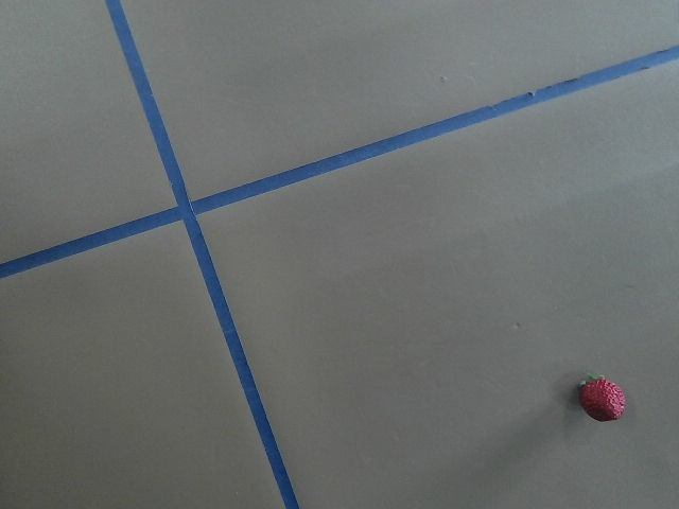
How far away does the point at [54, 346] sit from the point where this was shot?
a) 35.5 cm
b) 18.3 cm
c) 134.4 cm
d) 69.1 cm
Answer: a
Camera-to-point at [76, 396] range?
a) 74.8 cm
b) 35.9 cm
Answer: b
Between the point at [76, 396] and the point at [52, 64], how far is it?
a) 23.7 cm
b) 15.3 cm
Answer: a
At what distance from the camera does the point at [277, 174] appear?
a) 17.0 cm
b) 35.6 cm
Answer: b
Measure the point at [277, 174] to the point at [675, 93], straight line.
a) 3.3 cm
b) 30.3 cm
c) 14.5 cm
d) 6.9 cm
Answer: b
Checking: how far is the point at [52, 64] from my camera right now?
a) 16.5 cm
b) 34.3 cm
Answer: b
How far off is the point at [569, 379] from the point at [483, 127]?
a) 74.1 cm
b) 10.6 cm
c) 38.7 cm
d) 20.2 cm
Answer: d
